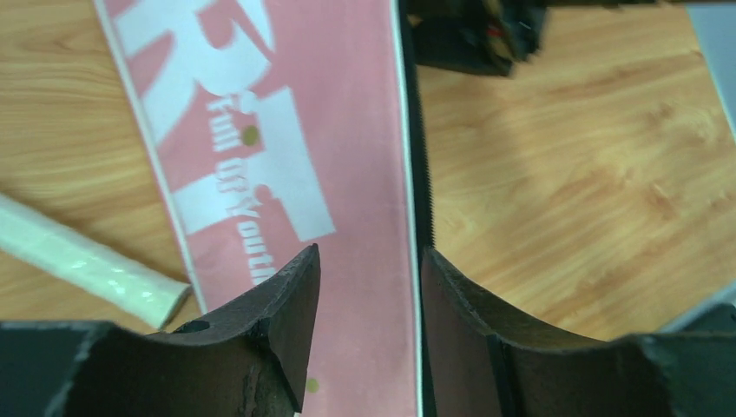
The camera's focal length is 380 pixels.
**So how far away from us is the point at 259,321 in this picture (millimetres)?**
78

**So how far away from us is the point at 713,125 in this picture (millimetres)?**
439

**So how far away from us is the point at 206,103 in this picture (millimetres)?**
233

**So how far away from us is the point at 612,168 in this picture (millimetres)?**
378

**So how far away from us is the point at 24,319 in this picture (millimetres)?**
216

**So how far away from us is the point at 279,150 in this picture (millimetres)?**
226

